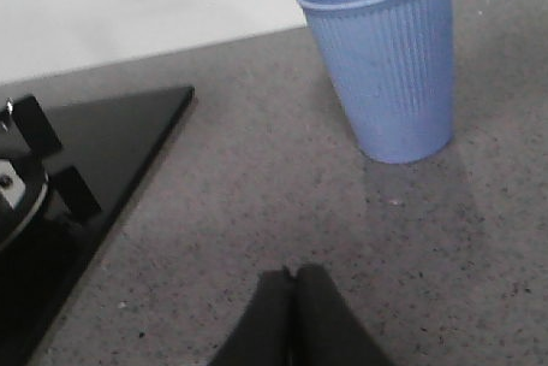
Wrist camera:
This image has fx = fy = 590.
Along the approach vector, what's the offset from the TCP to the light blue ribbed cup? 17.8 centimeters ahead.
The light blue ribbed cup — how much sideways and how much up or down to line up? Roughly 3.9 centimeters to the right and 3.7 centimeters up.
